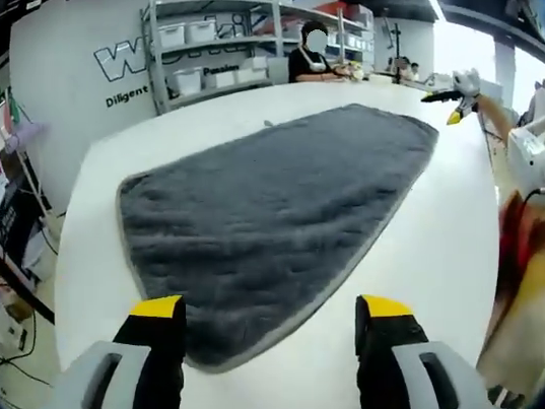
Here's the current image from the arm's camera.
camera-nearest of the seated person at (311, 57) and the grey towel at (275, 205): grey towel
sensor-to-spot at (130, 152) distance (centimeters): 47.4
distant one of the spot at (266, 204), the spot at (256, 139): spot at (256, 139)
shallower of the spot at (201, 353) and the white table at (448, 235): spot at (201, 353)
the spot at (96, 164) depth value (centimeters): 45.4
